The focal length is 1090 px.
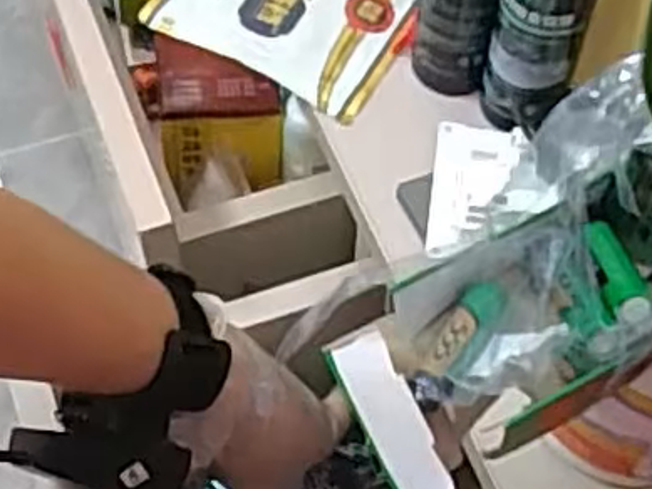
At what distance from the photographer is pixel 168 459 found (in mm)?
456

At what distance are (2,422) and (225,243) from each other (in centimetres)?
31.6

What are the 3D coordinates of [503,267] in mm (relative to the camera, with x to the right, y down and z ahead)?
(55, 7, 339)

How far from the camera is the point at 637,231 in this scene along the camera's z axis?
35.5 cm

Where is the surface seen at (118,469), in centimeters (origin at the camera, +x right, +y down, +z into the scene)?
(-8.5, 9.3, 44.3)

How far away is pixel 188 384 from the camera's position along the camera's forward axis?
0.441m

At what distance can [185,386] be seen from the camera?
44.2 centimetres

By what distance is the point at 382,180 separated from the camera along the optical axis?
569 mm

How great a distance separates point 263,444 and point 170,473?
0.241 feet

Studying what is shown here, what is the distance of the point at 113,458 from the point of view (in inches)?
17.36

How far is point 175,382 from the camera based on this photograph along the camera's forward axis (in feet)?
1.433

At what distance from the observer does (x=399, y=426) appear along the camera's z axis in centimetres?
32.3

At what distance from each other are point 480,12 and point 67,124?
565 mm

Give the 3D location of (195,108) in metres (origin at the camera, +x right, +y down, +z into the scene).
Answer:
(-0.081, -0.084, 0.681)

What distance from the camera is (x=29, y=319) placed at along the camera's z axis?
352 mm
